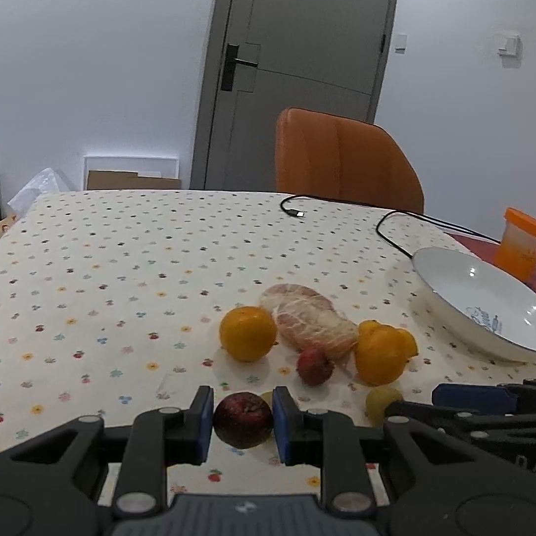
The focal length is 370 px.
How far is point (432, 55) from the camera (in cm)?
113.0
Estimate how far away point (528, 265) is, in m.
0.487
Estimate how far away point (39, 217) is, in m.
0.413
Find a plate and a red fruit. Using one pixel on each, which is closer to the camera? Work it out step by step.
Plate: pixel (484, 304), depth ≈ 38.1 cm
Red fruit: pixel (313, 366), depth ≈ 23.6 cm
Comparison: 23.6 < 38.1
Answer: red fruit
